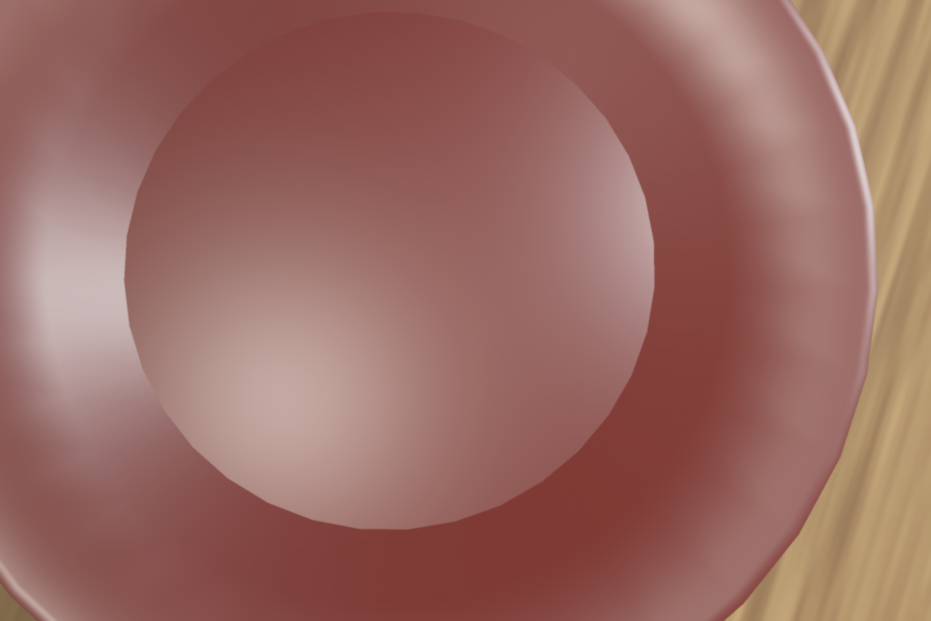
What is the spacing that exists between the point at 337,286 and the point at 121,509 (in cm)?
7.0

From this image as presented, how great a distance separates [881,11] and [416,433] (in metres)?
0.157

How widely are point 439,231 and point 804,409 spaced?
3.68 inches

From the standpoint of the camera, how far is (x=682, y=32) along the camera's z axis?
0.303 m

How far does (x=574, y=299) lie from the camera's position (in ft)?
0.989

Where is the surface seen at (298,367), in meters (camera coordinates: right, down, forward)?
(-0.039, 0.013, 0.298)

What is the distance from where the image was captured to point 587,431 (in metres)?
0.296

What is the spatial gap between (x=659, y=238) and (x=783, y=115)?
40 millimetres

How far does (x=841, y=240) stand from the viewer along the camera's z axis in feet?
0.942

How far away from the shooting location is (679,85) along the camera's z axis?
0.999 ft

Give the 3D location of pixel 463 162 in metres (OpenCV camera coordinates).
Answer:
(0.000, -0.036, 0.308)

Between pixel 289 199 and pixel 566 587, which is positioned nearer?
pixel 566 587

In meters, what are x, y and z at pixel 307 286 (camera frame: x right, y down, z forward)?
(-0.037, -0.006, 0.302)

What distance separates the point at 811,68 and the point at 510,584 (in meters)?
0.136

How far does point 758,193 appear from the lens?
29.6cm

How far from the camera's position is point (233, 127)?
309 millimetres

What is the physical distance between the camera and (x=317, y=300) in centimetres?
30.1

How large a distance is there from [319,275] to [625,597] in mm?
102

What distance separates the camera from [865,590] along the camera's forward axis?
293 mm
